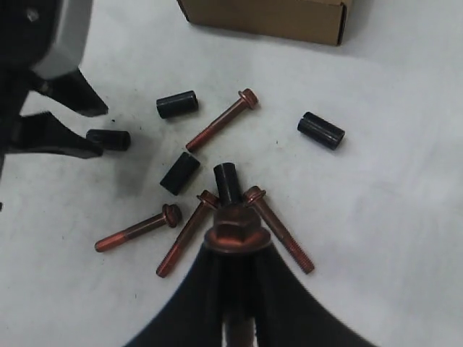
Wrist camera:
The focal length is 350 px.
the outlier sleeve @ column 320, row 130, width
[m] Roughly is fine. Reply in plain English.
The outlier sleeve @ column 320, row 130 is approximately 0.02 m in width.

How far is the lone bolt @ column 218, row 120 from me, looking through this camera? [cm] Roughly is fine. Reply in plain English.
In camera coordinates, the lone bolt @ column 218, row 120 has a depth of 30 cm.

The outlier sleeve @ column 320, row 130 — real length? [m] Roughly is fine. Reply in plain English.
Judging from the image, the outlier sleeve @ column 320, row 130 is about 0.04 m long.

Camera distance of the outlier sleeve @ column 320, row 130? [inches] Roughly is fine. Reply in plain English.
The range from the camera to the outlier sleeve @ column 320, row 130 is 11 in.

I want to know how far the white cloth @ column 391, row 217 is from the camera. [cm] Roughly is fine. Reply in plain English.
In camera coordinates, the white cloth @ column 391, row 217 has a depth of 26 cm.

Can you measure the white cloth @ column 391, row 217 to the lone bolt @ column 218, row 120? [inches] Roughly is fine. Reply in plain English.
The distance of the white cloth @ column 391, row 217 from the lone bolt @ column 218, row 120 is about 6 in.

